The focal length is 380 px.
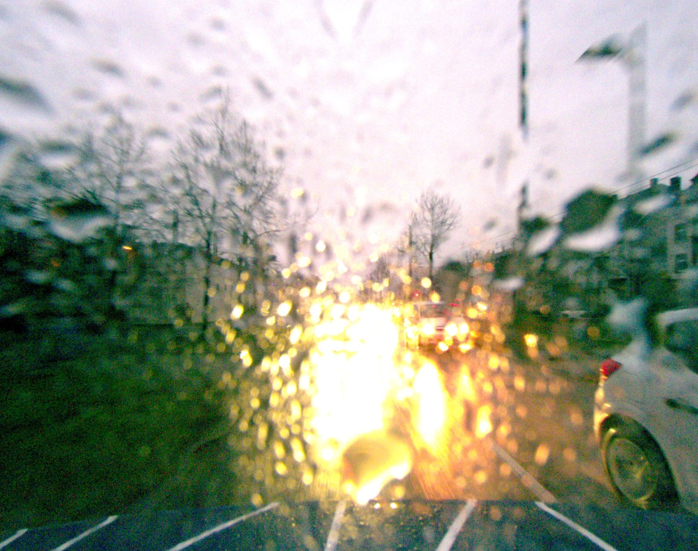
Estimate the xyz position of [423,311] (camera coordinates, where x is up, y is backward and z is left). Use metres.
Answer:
(-1.25, -13.06, -2.51)

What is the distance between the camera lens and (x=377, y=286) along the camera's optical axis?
77.6 m

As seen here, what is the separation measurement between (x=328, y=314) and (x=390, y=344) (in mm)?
2984

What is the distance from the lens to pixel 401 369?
9.55 m

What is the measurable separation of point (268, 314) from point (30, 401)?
53483 millimetres

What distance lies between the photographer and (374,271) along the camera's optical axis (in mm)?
52842

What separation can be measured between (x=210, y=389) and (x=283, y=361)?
4084 millimetres

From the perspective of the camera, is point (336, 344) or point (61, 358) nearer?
point (61, 358)

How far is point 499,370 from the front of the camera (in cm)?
901

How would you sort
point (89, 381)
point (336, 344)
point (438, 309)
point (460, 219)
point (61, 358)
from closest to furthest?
point (61, 358) → point (89, 381) → point (438, 309) → point (336, 344) → point (460, 219)

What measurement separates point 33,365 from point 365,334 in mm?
10544

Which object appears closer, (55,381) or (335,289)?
(55,381)

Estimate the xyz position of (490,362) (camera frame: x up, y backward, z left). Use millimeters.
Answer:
(-2389, -10310, -3830)

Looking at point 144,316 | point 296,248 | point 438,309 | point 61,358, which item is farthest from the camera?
point 144,316

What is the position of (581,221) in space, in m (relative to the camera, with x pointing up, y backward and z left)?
(9.45, -70.80, -41.74)

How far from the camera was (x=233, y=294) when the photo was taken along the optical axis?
135 ft

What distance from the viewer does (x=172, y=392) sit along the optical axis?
7.09m

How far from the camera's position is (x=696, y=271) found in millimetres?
41886

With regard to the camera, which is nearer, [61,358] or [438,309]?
[61,358]

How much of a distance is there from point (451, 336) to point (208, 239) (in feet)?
34.5

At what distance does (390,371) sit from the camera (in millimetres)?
9284

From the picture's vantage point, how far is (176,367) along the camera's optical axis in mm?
9810

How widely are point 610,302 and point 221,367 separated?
61424 mm
